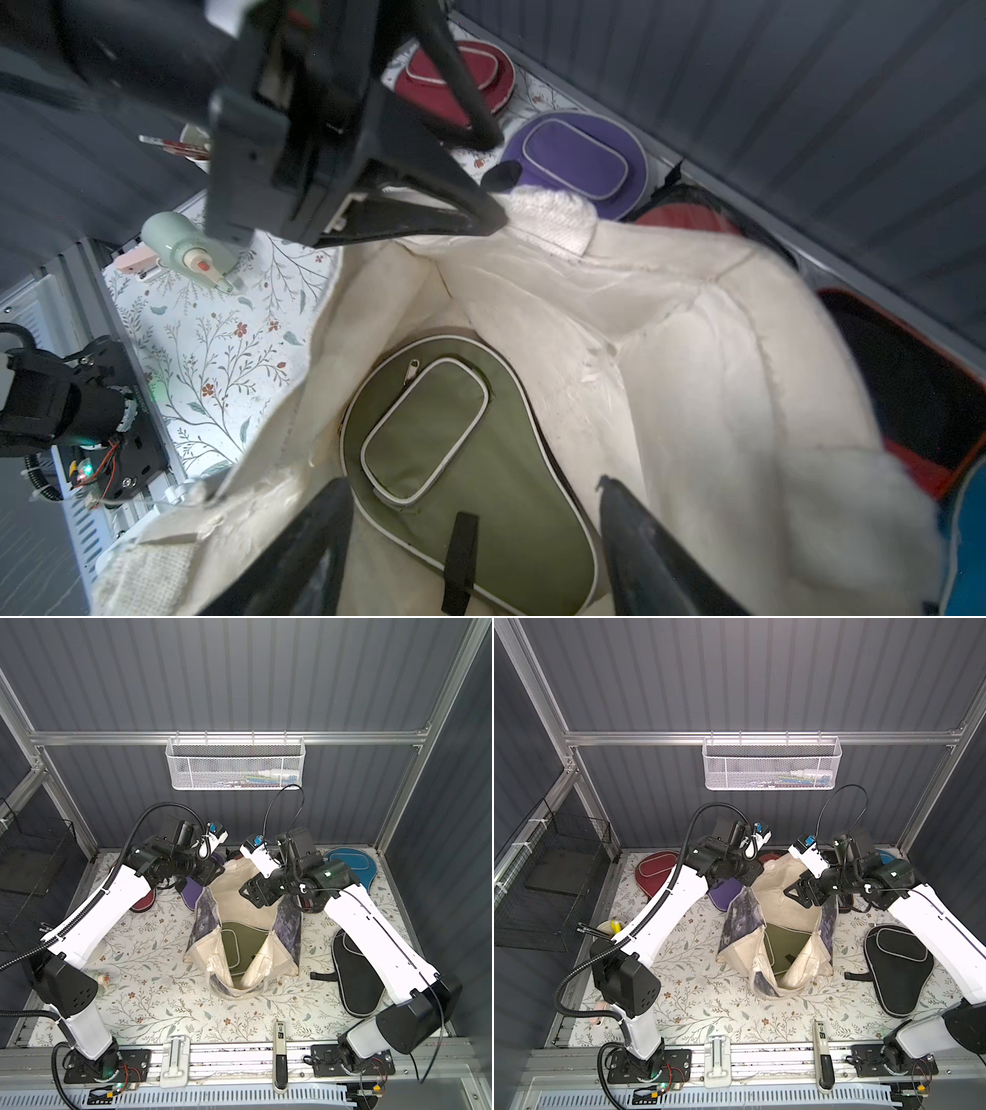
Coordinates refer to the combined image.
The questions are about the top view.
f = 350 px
The left/right displacement of the smooth olive cover at <425, 427> relative to the tool tip is 6 centimetres left.
Projected onto the approach axis, the distance from the fingertips to the smooth olive cover at <425, 427> comes to 20 centimetres.
